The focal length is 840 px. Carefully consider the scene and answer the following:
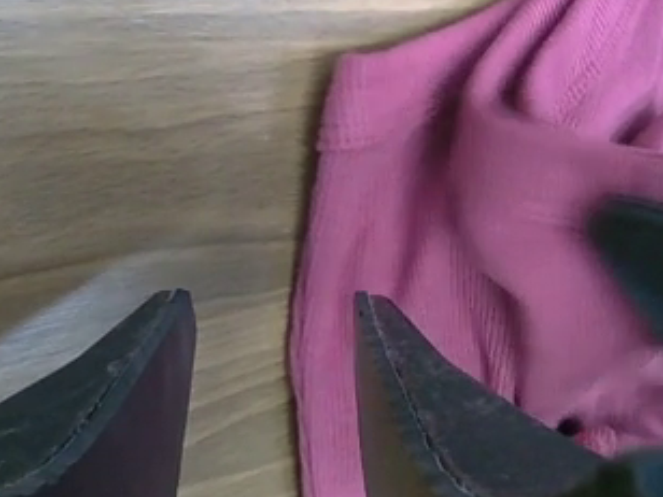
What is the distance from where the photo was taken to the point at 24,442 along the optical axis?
0.08 meters

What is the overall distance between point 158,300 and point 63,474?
0.07 m

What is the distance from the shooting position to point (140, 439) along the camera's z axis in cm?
10.7

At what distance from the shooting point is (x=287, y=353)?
0.20 meters

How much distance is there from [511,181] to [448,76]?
3.0cm

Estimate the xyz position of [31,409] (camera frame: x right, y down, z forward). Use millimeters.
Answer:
(-33, 18, 92)

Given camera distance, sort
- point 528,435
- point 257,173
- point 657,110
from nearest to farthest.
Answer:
1. point 528,435
2. point 257,173
3. point 657,110

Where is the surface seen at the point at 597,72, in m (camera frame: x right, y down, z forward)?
(0.068, -0.045, 0.215)

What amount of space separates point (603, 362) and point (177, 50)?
127 millimetres

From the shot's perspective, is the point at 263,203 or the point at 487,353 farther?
the point at 487,353

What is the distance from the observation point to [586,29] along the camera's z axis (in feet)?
0.69

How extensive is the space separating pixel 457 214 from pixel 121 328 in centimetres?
10.1

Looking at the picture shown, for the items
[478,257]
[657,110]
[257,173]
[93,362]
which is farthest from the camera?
[657,110]

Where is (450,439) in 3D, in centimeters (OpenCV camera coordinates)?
(1.1, 1.8, 8.2)

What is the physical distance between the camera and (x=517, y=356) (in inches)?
8.54

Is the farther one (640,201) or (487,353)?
(487,353)

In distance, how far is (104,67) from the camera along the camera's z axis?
148 millimetres

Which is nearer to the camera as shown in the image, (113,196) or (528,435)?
(528,435)

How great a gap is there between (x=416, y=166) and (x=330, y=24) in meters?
0.04

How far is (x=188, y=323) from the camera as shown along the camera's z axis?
0.15 meters

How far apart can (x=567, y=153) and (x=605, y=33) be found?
5.1 cm

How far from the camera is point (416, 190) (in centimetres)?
20.2

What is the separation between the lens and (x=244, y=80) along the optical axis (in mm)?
169
